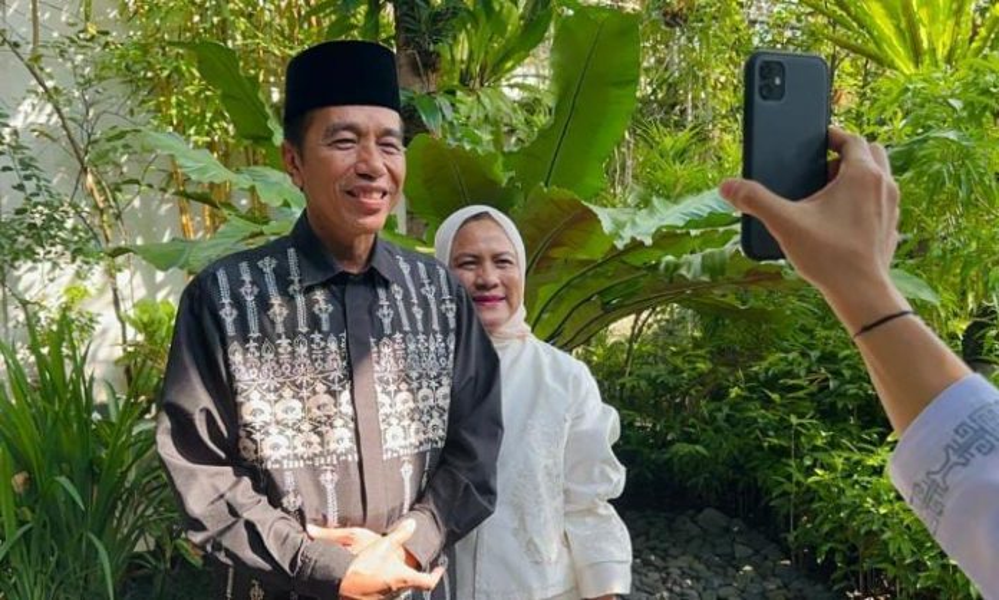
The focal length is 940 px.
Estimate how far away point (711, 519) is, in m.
4.066
